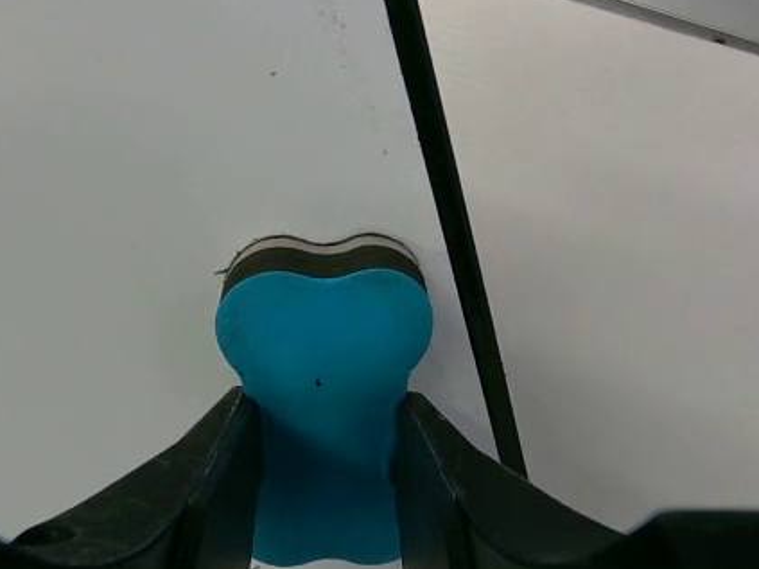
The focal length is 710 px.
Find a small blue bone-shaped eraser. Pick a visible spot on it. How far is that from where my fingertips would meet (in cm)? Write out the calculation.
Where the fingertips would meet: at (314, 393), depth ≈ 14.9 cm
Small blue bone-shaped eraser: at (322, 323), depth ≈ 12.6 cm
Forward = object depth - fingertip depth = 12.6 - 14.9 = -2.3 cm
Right of the fingertips ≈ 0.2 cm
Down from the fingertips ≈ -1.5 cm
Straight-line distance = √(forward² + right² + down²) = √((-2.3)² + 0.2² + (-1.5)²) = 2.8 cm
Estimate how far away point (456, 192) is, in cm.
13.9
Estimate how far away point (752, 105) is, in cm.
28.4
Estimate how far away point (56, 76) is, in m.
0.12
